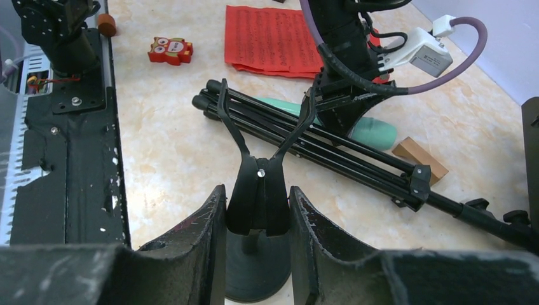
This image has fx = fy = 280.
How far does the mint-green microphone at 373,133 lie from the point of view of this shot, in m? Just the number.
0.392

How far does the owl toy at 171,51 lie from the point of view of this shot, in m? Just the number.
0.476

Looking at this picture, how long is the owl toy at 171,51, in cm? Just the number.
7.1

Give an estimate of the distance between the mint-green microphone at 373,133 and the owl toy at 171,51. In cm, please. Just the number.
36.2

